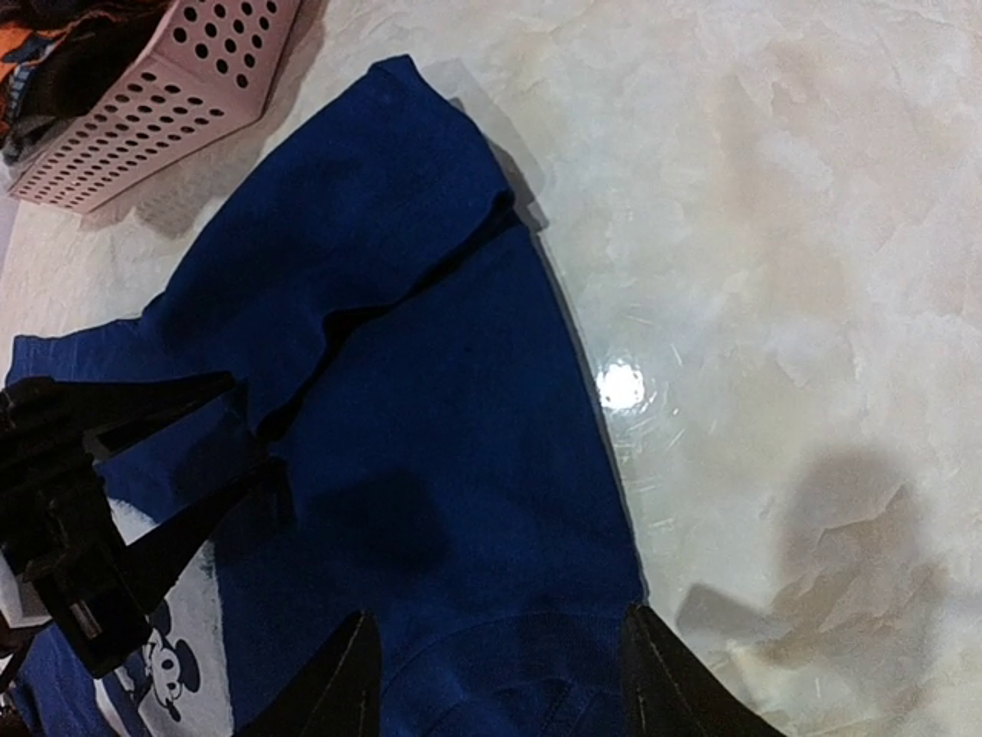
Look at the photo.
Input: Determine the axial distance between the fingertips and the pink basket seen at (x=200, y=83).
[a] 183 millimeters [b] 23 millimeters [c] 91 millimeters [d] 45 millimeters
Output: [a]
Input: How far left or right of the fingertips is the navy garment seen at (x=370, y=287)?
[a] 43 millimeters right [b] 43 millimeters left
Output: [b]
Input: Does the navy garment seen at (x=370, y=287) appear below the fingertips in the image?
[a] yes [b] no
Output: [b]
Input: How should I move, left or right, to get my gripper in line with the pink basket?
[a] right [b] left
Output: [b]
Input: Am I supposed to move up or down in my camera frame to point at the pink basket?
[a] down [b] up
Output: [b]
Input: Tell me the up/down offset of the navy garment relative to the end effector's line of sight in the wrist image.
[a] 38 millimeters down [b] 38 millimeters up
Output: [b]
